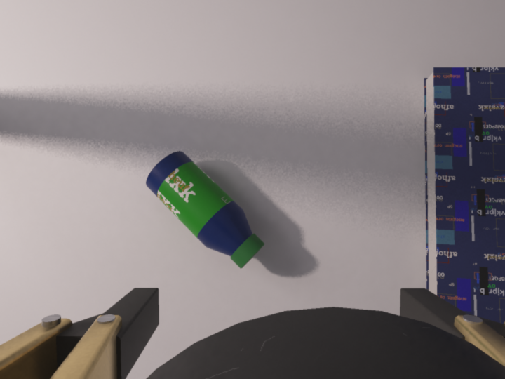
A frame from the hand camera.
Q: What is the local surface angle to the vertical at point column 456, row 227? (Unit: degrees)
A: 90
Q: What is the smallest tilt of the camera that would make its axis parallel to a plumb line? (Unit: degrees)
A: 10
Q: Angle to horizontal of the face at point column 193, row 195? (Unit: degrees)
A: 9
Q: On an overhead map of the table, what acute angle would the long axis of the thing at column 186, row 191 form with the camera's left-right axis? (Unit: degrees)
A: 44
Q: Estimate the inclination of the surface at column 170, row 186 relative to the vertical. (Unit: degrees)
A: 77
